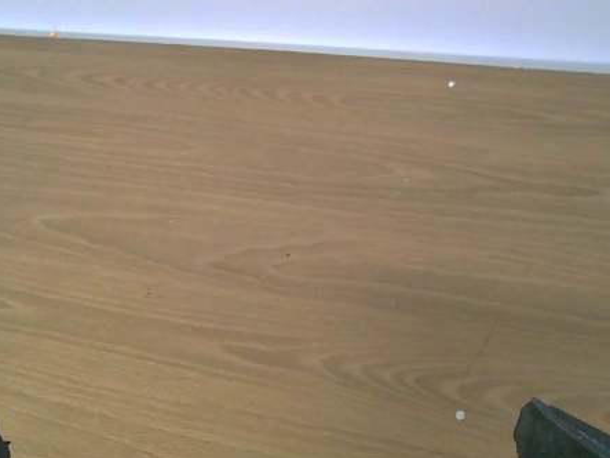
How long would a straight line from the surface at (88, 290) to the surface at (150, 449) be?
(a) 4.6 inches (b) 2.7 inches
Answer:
a
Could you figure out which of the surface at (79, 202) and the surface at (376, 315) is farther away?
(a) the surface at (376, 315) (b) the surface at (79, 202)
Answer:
b
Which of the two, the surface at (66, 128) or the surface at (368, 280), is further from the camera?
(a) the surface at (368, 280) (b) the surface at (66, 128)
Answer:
b
